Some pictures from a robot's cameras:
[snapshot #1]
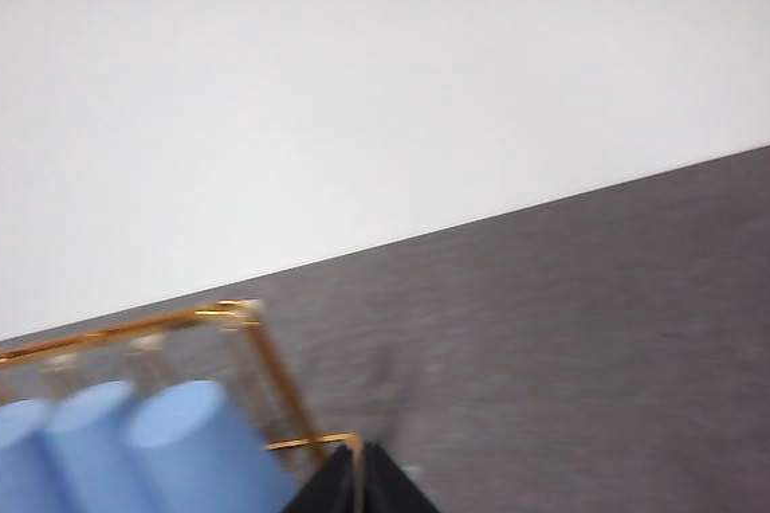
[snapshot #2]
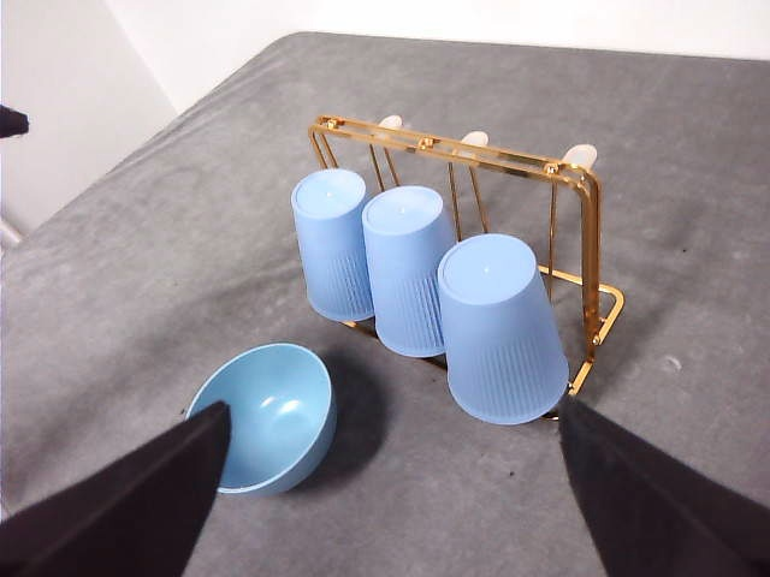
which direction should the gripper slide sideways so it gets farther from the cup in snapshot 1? Right.
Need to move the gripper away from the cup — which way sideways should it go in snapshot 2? Left.
